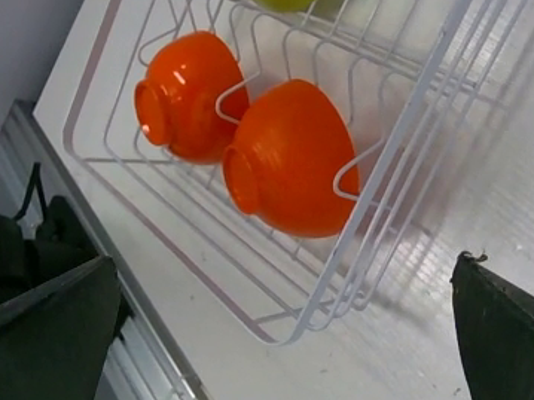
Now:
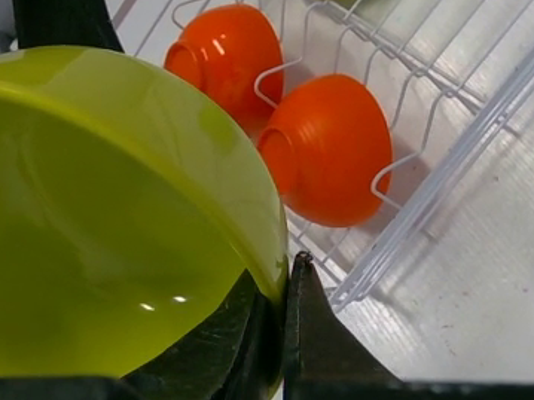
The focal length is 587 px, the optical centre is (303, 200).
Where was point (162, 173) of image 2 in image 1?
moved
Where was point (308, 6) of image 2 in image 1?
[275, 15]
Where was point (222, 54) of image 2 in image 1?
[183, 84]
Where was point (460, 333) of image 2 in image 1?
hidden
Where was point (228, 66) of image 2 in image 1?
[192, 94]
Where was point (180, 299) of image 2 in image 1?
hidden
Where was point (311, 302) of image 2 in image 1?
on the gripper
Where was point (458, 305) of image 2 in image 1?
hidden
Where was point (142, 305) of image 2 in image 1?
out of view
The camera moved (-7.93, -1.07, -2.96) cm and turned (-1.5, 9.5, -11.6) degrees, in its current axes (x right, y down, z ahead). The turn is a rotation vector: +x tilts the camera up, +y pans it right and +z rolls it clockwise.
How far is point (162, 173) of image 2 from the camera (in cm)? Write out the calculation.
Match in image 1: it moved, so can't triangulate
Depth by eye ≈ 11.0 cm
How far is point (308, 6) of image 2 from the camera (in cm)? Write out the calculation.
Match in image 1: (275, 15)
Lens distortion: small
Corrected for the turn = (275, 15) rotated by (1.5, -9.5, 11.6) degrees = (217, -17)
Disparity in x = 217 - 308 = -91 px
Pixels from centre = 217 - 303 = -86 px
Depth = (focal length × move right - pixels from centre × move ahead) / disparity = (587 × (-7.93) - (-86) × (-2.96)) / (-91) = (-4654.91 - 254.56) / (-91) = -4909.47 / (-91) = 54.0 cm
